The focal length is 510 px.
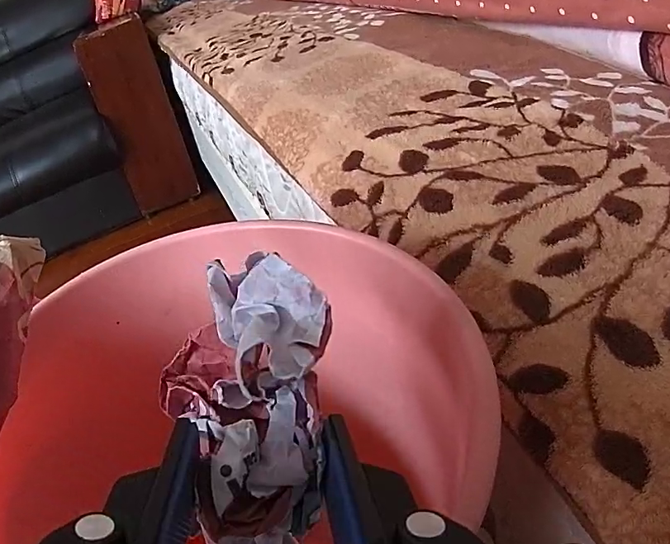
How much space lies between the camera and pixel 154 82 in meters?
1.17

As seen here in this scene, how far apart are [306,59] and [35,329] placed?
1.487ft

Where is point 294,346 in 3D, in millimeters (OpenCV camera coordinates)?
(-10, 18, 120)

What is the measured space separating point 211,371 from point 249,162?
547 millimetres

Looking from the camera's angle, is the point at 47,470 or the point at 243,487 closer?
the point at 243,487

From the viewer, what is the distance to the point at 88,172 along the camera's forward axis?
1.19 m

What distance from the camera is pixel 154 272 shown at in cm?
25.3

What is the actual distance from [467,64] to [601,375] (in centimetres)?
33.1

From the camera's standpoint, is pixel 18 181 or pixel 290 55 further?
pixel 18 181

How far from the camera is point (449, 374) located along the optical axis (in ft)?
0.59

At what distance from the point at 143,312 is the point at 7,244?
4.56 inches

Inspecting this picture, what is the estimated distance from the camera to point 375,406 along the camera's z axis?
0.26 metres

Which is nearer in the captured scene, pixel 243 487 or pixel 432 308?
pixel 243 487

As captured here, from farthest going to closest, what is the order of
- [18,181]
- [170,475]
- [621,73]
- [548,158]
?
[18,181]
[621,73]
[548,158]
[170,475]

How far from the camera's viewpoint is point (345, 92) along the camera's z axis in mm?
441

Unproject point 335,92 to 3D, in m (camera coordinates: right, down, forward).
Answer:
(0.003, -0.163, 0.445)

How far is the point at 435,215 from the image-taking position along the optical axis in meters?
0.28

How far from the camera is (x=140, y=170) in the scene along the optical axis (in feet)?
4.17

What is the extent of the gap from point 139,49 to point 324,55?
0.79 metres

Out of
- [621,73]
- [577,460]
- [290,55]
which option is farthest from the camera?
[290,55]

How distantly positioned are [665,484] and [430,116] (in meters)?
0.29

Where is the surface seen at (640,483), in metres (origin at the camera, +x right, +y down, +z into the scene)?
(0.111, 0.071, 0.145)

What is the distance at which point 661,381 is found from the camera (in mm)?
159
